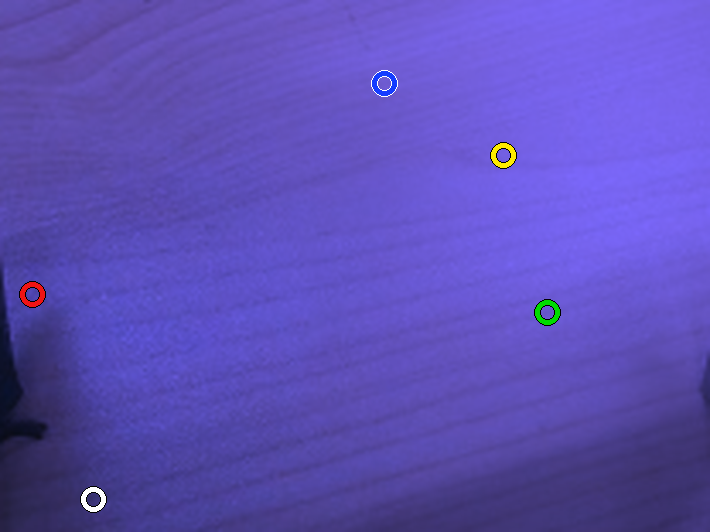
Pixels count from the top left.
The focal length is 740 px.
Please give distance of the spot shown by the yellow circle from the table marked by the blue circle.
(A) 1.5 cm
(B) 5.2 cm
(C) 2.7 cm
(C)

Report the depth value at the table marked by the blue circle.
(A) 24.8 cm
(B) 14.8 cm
(B)

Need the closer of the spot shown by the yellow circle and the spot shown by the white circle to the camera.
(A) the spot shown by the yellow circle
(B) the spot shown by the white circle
(B)

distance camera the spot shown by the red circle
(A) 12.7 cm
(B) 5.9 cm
(A)

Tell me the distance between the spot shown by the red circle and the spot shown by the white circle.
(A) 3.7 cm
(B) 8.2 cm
(A)

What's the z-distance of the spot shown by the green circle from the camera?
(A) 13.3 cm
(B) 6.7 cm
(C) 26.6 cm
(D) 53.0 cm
(A)

